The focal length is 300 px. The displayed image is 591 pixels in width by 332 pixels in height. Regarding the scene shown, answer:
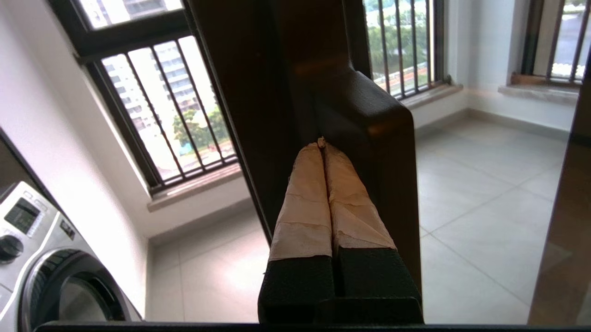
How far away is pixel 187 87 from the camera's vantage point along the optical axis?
170.4 cm

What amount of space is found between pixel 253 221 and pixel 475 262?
121.2cm

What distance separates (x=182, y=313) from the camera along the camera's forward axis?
4.564 feet

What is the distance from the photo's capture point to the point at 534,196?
1.451 metres

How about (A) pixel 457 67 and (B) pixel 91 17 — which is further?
(A) pixel 457 67

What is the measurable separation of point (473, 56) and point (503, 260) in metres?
1.474

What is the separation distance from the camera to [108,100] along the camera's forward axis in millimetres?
1564

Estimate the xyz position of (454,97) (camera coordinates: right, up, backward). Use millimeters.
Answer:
(1159, 551, -2156)

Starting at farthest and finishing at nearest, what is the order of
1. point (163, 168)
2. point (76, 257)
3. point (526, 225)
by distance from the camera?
point (163, 168) → point (526, 225) → point (76, 257)

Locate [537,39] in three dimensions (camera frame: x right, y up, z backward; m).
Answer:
(1.504, 0.828, -1.817)

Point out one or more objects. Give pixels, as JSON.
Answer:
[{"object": "boxy dark handle", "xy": [369, 120]}]

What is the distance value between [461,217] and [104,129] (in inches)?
73.86

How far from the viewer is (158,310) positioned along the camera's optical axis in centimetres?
144.4

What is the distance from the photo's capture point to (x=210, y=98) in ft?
5.818

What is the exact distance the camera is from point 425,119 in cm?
215.7

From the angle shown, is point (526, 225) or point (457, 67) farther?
point (457, 67)

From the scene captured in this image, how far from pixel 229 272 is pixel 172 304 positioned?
0.992ft

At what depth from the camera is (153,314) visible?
1417 mm
